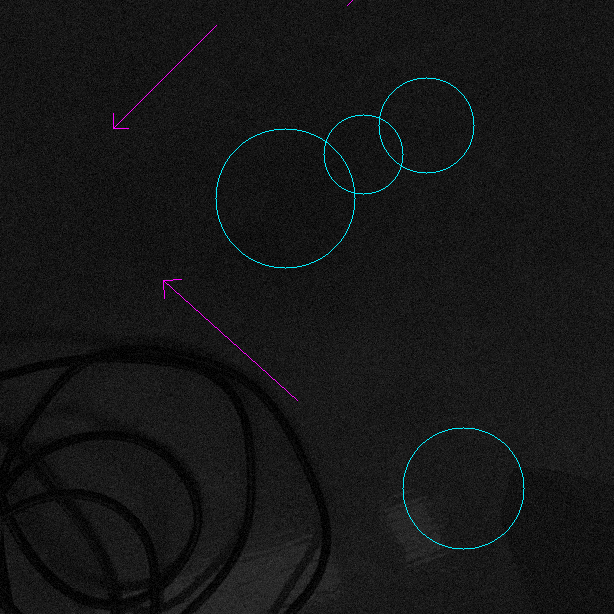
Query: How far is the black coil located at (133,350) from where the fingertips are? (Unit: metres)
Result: 0.10 m
